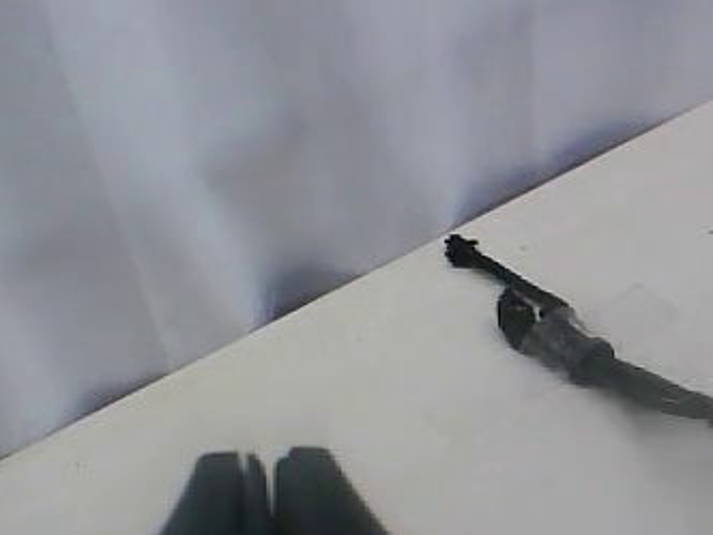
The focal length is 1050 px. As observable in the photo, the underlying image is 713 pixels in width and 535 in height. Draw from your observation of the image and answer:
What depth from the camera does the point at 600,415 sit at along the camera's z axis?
1.727ft

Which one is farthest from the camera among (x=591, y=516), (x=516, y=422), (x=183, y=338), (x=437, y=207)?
(x=437, y=207)

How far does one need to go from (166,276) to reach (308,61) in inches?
5.29

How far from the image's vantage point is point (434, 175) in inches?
24.39

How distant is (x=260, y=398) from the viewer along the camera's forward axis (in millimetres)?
566

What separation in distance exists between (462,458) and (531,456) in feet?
0.106

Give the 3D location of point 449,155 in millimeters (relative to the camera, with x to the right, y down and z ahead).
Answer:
(53, -64, 618)

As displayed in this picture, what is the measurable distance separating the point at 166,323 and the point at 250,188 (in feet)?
0.293

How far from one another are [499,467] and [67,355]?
0.231 m

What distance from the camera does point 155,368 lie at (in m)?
0.588

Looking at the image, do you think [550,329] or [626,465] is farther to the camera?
[550,329]

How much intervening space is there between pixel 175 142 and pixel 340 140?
0.320 ft

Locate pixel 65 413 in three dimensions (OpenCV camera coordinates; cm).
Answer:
(-16.2, 8.1, 57.5)

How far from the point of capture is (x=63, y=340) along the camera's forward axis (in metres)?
0.546

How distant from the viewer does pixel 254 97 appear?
52.4 cm

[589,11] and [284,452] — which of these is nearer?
[284,452]

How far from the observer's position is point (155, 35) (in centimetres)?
47.6

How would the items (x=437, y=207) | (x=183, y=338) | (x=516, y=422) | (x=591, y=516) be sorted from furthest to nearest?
1. (x=437, y=207)
2. (x=183, y=338)
3. (x=516, y=422)
4. (x=591, y=516)

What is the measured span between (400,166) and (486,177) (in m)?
0.070

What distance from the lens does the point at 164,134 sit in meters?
0.507

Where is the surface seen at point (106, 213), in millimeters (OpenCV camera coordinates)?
(-123, -27, 513)

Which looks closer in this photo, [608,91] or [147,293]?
[147,293]

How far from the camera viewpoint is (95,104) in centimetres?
47.6
